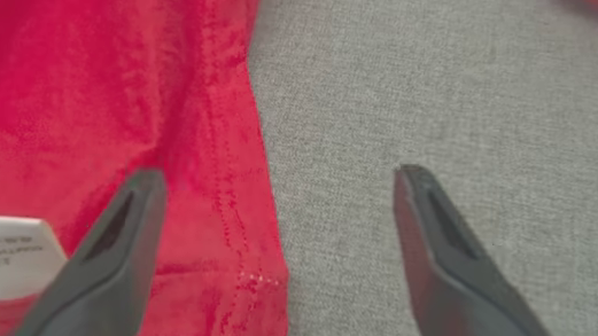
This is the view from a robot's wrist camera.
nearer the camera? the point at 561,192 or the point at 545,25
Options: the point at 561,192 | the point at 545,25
the point at 561,192
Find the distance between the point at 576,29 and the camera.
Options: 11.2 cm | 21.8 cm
21.8 cm
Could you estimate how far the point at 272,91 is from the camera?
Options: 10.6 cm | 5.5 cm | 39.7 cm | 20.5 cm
20.5 cm
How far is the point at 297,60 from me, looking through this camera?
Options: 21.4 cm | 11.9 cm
21.4 cm
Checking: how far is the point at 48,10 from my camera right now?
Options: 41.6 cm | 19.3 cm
19.3 cm
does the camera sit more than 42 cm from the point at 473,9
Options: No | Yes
No
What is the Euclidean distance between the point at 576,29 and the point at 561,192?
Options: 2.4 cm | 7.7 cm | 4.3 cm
7.7 cm
